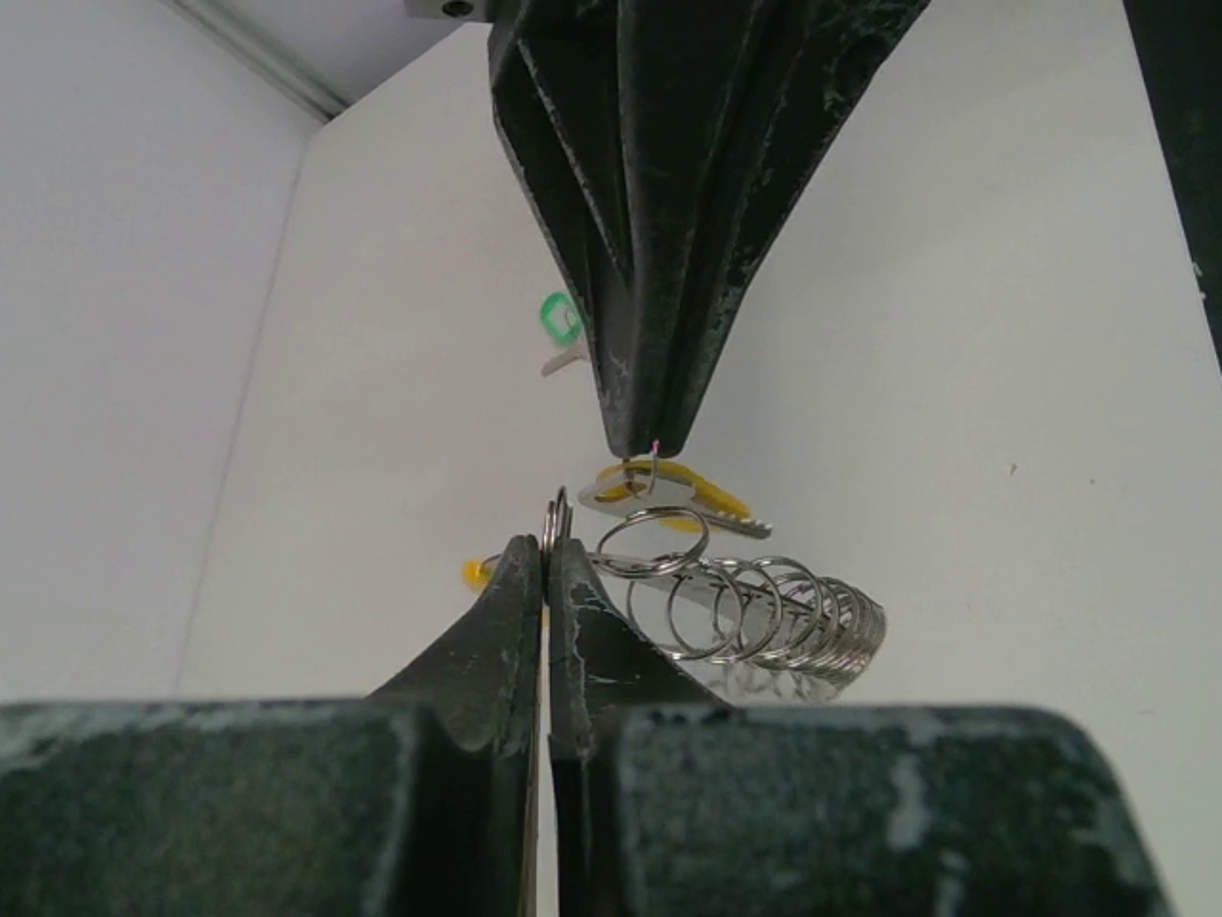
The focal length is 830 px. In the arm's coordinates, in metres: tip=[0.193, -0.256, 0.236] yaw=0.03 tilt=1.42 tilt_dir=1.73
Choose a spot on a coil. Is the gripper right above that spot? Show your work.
Coil: pixel (791, 621)
Spot straight below the gripper: (941, 728)
Gap right in the image ≈ 0.022 m (as if seen from straight overhead; perspective puts the point's pixel left of the landing spot)
Gap up in the image ≈ -0.004 m
Image right, in the arm's axes = (cos(yaw), sin(yaw)) = (cos(0.03), sin(0.03)) = (1.000, 0.030)
Image up, in the arm's axes = (-sin(yaw), cos(yaw)) = (-0.030, 1.000)
Move = gap right · image right + gap up · image up = 0.022 · (1.000, 0.030) + (-0.004) · (-0.030, 1.000) = (0.022, -0.003) m
Goal = tip + move = (0.193, -0.256) + (0.022, -0.003) = (0.215, -0.259) m
Distance to move = √(0.022² + (-0.003)²) = 0.022 m
Lined up (within 0.02 m)? 0.022 ≥ 0.02, so no
